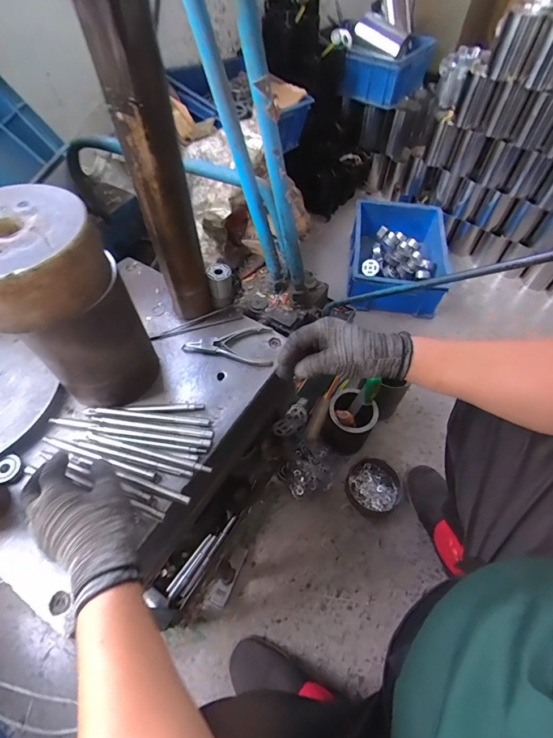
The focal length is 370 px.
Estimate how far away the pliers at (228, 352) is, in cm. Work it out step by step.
Opposite edges: (181, 347), (272, 364)
Actual size parallel to the image plane ≈ 14.4 cm
Size in the image = √((272 − 181)² + (364 − 347)²) = 93 px
Distance from the camera = focal length × actual size / size in the image = 370 × 14.4 / 93 = 57.3 cm
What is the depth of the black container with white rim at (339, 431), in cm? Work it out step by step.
Opposite edges: (359, 390), (325, 444)
Actual size parallel to the image plane ≈ 15.4 cm
Size in the image = √((359 − 325)² + (444 − 390)²) = 64 px
Distance from the camera = focal length × actual size / size in the image = 370 × 15.4 / 64 = 89.0 cm
